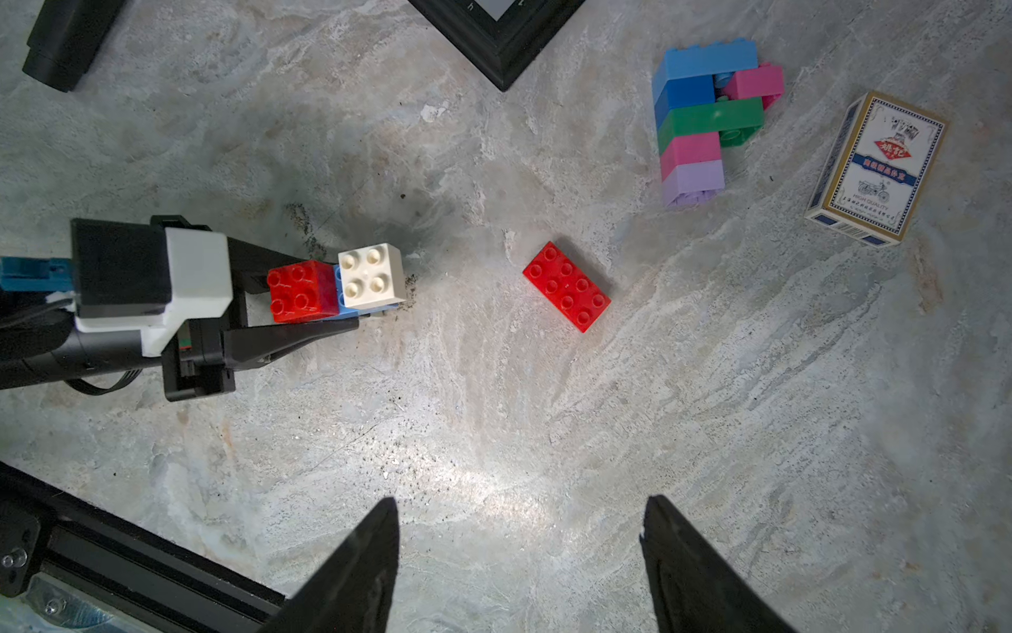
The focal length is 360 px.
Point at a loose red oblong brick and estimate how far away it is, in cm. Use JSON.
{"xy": [567, 286], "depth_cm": 26.5}
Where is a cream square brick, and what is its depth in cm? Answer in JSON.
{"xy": [370, 275], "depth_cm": 23.0}
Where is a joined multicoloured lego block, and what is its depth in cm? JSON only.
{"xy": [691, 120], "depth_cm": 25.1}
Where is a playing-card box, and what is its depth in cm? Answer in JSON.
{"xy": [876, 170], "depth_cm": 25.3}
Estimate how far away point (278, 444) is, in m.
0.29
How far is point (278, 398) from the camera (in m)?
0.30
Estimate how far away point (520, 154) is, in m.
0.29
